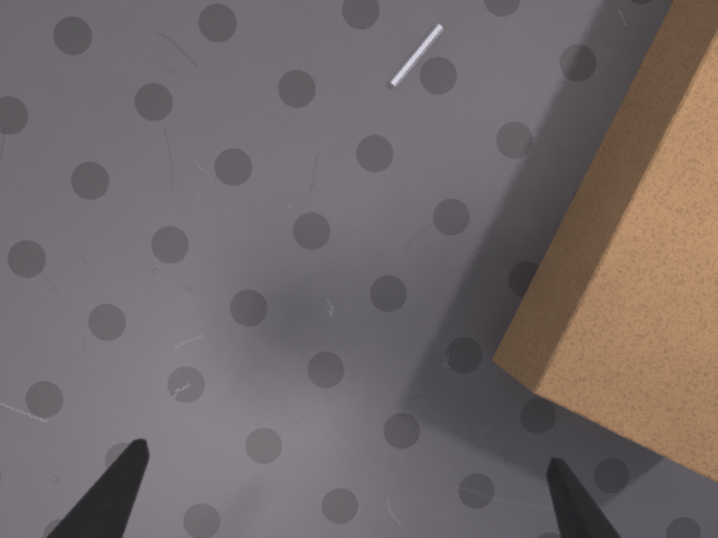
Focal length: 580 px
Tell me how far into the scene the surface at (707, 388) sits, measured from the camera. Say it as you would aloud. nineteen centimetres
Along the viewing direction, how far away is the surface at (671, 182)? Say it as you would aloud. nineteen centimetres
Under 60 centimetres from the camera, the surface at (310, 216)? Write 1 for yes and 0 for no. 1
Estimate depth: the surface at (333, 2). Say it as you would aloud. twenty-four centimetres
Taking depth into account, what's the distance between the surface at (671, 182) and the surface at (414, 195)? Say it as you would aloud. ten centimetres
How far is the surface at (414, 195) from me, looking through this camera? Say it as you would aloud. twenty-four centimetres
Estimate the distance between the camera and the surface at (331, 370). Say it as you would aloud. twenty-five centimetres
Looking at this photo, what's the depth of the surface at (623, 142)? Say it as you would aloud. twenty-two centimetres
